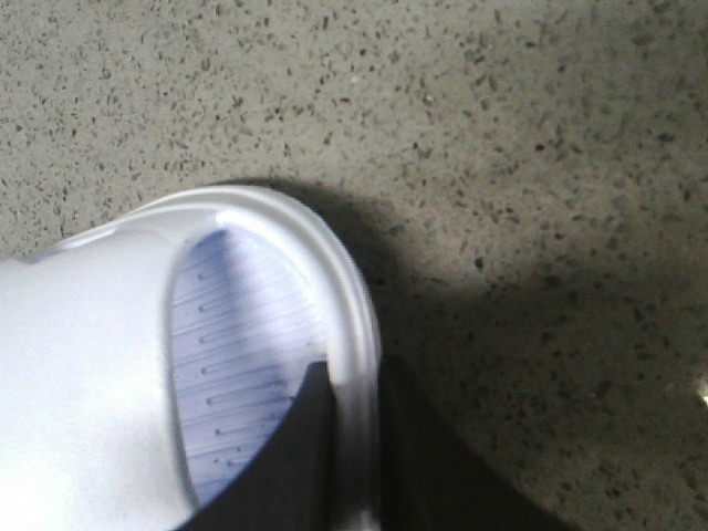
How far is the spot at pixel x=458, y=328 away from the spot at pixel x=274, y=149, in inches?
2.9 in
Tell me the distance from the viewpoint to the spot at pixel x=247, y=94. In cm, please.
16.1 cm
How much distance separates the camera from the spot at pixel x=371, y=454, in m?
0.089 m
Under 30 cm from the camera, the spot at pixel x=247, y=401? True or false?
true
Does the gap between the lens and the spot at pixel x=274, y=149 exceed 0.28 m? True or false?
false
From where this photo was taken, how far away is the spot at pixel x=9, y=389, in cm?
14.4 cm
